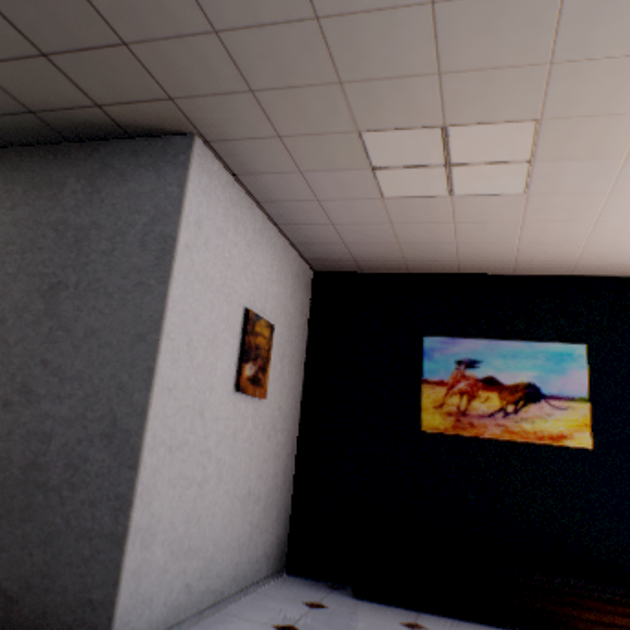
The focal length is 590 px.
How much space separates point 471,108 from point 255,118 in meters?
1.23

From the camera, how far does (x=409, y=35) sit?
2.60 m

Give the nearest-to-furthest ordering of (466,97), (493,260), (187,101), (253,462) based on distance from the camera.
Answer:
(466,97) → (187,101) → (253,462) → (493,260)

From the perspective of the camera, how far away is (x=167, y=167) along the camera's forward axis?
3623mm

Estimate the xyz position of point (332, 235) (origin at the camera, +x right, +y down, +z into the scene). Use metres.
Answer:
(0.14, -0.74, 5.28)

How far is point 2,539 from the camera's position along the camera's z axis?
332cm

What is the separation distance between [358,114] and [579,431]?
3.71 metres

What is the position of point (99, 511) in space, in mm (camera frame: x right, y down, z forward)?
(-1175, 1049, 3210)

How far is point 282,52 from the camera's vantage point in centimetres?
276

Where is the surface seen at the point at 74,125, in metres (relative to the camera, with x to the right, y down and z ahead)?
(-1.59, -1.25, 3.63)

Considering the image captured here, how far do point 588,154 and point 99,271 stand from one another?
3.05m

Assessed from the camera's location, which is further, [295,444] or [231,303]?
[295,444]

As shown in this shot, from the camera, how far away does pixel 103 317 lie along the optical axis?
137 inches

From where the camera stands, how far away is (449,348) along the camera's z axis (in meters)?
5.91

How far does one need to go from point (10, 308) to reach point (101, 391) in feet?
3.06

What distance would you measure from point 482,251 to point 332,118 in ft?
8.32

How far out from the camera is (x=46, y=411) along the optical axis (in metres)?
3.43

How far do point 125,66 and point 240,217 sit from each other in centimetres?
162

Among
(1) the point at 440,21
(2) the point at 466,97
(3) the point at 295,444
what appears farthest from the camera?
(3) the point at 295,444

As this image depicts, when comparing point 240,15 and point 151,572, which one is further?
point 151,572

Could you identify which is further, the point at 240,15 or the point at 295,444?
the point at 295,444

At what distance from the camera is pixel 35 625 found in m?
3.16

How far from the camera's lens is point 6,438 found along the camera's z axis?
346cm
